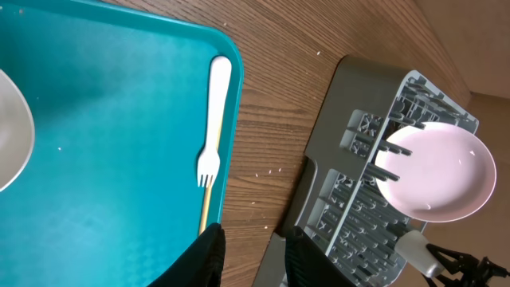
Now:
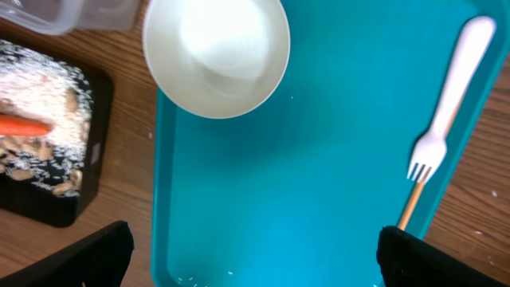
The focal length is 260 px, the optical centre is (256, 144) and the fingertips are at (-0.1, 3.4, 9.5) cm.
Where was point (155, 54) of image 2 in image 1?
out of view
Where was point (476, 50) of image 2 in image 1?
[224, 83]
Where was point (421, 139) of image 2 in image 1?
[201, 155]
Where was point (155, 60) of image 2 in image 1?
out of view
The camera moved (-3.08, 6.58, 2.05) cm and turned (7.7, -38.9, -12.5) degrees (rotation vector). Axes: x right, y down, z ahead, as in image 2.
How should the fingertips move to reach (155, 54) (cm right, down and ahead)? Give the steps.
Same point in image 1: out of view, so can't triangulate
Depth by eye ≈ 21.2 cm
Right of the camera = (x - centre x) * depth / focal length = (155 - 256) * 21.2 / 260 = -8.2 cm
Down from the camera = (y - centre y) * depth / focal length = (54 - 144) * 21.2 / 260 = -7.3 cm
Offset = (right, down, depth) - fingertips = (-8.2, -7.3, 21.2) - (-0.1, 3.4, 9.5) = (-8.1, -10.7, 11.7) cm
Between the fingers? no
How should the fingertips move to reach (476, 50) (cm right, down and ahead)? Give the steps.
Same point in image 1: (224, 83)
Lens distortion: small
Corrected for the turn = (224, 83) rotated by (-7.7, 38.9, 12.5) degrees = (428, 128)
Shift in y = 128 - 50 = 78 px
Pixels from centre = 128 - 144 = -16 px
Depth = (focal length * move down - pixels from centre * move ahead) / shift = (260 * 6.58 - (-16) * 2.05) / 78 = (1710.8 - (-32.8)) / 78 = 1743.6 / 78 = 22.4 cm
Right of the camera ≈ 19.3 cm
Down from the camera ≈ -8.1 cm
Offset = (right, down, depth) - fingertips = (19.3, -8.1, 22.4) - (-0.1, 3.4, 9.5) = (19.4, -11.5, 12.9) cm
Between the fingers? no
